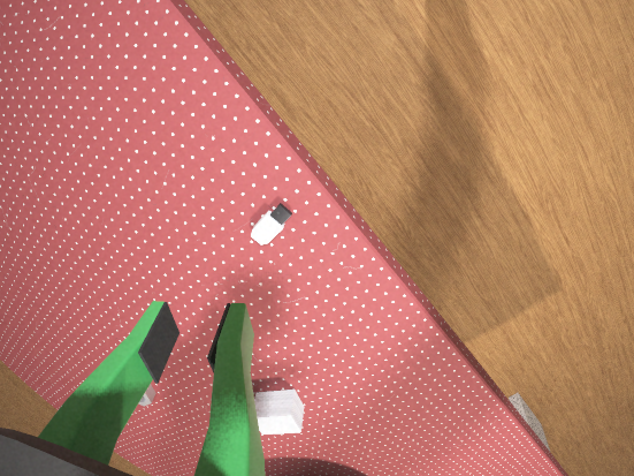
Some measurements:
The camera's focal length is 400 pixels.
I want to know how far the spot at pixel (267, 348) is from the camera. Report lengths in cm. Around 38.5 centimetres
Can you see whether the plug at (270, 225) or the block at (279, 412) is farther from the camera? The block
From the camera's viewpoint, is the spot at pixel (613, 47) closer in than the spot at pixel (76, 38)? No
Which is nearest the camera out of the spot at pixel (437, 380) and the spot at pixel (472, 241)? The spot at pixel (437, 380)
